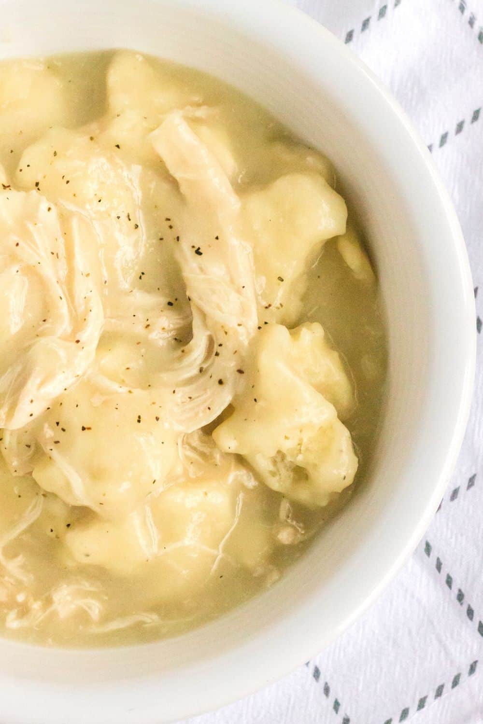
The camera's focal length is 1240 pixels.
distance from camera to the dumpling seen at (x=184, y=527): 28.8 centimetres
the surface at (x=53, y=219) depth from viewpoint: 28.5 centimetres
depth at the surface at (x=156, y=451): 28.1 centimetres
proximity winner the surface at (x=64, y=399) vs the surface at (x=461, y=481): the surface at (x=64, y=399)
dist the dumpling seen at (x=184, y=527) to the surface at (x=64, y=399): 4.0 centimetres
